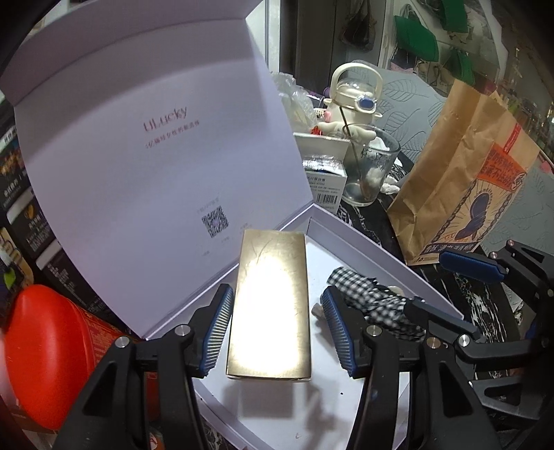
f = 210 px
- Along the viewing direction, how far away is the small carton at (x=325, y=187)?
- About 26.8 cm from the camera.
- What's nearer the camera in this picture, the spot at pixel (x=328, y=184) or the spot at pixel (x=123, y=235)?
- The spot at pixel (x=123, y=235) is closer to the camera.
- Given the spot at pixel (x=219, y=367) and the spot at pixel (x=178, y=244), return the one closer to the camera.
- Pretty sure it's the spot at pixel (x=178, y=244).
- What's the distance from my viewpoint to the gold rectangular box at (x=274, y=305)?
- About 11.6 cm from the camera.
